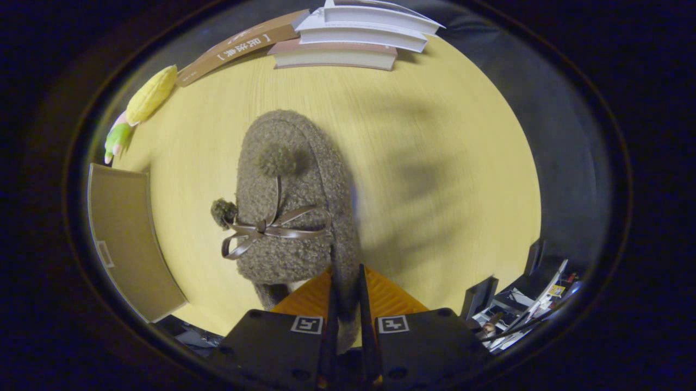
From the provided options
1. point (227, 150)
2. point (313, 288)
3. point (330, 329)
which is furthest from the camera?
point (227, 150)

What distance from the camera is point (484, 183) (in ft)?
0.61

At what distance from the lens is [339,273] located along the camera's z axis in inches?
4.35

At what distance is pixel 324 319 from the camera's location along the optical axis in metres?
0.07

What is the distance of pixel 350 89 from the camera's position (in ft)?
0.55

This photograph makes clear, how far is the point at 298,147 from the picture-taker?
10.4cm

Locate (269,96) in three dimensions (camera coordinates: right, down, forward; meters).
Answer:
(-0.100, -0.145, 0.160)

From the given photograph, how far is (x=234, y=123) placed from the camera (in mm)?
156

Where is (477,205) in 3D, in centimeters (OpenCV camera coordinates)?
(15.4, 0.4, 18.3)

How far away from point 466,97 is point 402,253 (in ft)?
0.91

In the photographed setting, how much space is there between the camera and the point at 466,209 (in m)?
0.18

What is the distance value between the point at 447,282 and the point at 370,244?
122mm

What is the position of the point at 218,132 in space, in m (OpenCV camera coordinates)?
(-0.163, -0.098, 0.153)

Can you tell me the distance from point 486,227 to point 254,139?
0.899 feet

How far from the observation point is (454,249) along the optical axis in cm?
17.9

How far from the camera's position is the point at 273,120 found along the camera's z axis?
0.350 ft

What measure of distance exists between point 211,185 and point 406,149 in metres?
0.22

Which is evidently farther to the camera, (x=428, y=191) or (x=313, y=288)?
(x=428, y=191)

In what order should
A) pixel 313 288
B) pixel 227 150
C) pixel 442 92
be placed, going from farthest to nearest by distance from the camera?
pixel 442 92
pixel 227 150
pixel 313 288

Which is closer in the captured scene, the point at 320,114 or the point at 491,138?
the point at 320,114

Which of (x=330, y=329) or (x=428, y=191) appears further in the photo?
(x=428, y=191)

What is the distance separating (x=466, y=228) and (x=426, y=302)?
0.12 m

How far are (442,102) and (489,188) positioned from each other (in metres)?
0.15
